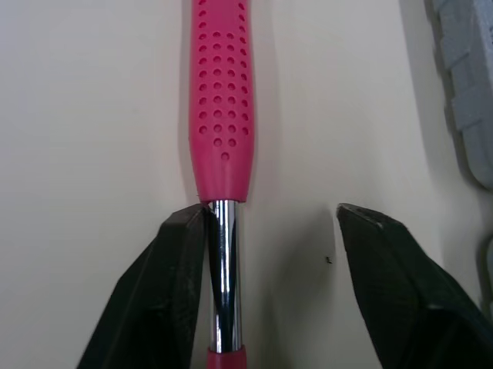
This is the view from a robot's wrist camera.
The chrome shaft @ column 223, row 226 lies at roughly 10 cm from the camera.
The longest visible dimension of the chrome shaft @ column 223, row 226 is 5 cm.
